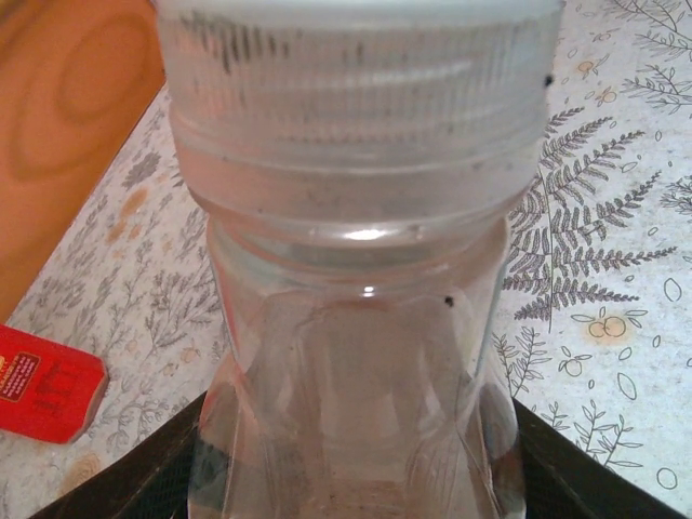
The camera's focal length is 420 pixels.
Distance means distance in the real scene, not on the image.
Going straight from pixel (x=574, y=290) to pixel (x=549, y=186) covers 6.3 cm.
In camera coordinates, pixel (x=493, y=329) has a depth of 19.6 cm.
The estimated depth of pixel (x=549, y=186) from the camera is 22.2 cm.
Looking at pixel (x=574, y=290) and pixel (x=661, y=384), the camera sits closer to pixel (x=661, y=384).
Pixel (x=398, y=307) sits 20.6 cm from the camera.
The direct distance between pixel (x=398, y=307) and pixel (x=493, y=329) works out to 4.5 cm.
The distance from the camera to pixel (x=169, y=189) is 43.9 cm.
